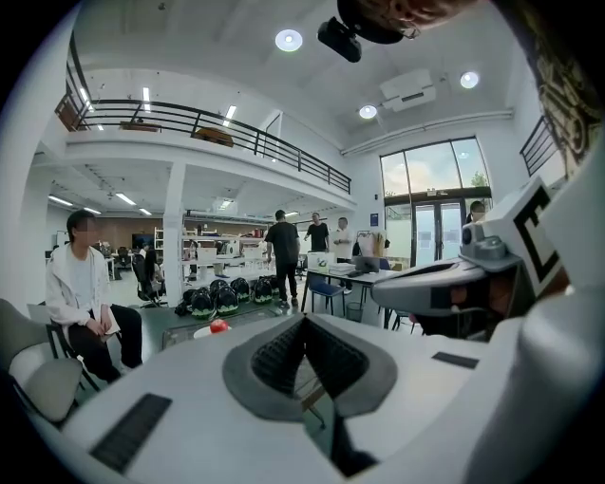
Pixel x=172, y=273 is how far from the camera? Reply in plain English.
Pixel x=172, y=273 sits 171.7 centimetres from the camera.
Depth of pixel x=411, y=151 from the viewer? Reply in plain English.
The camera is separated from pixel x=411, y=151 by 372.2 centimetres.
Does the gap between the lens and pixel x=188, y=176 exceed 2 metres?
yes
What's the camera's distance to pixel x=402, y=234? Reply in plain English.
Pixel x=402, y=234 sits 414.0 centimetres from the camera.
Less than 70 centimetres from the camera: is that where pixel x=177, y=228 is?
no
